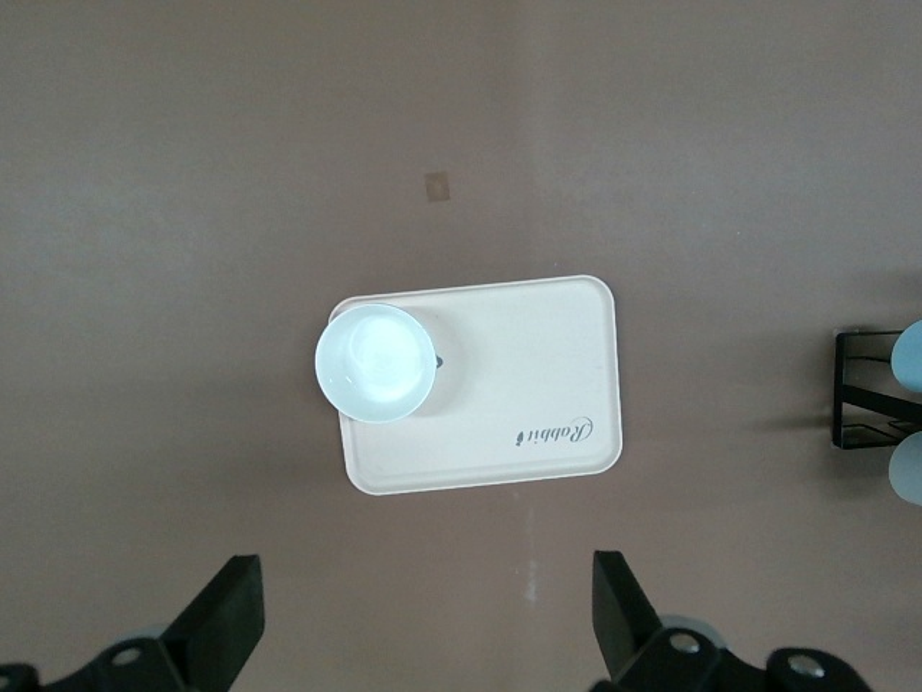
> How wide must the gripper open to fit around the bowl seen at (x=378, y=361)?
12 centimeters.
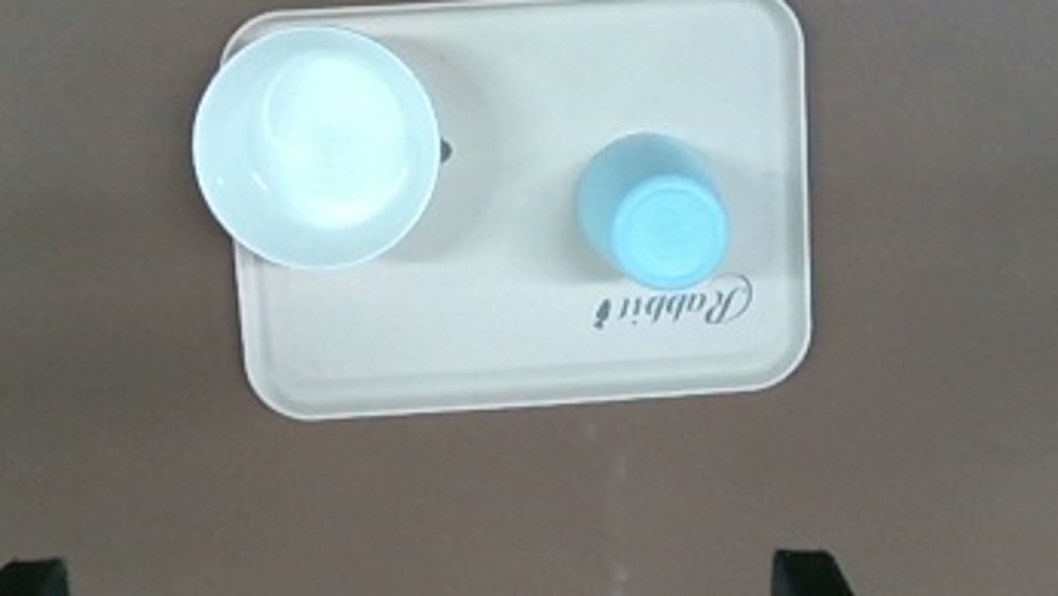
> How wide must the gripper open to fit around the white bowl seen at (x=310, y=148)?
12 centimeters.
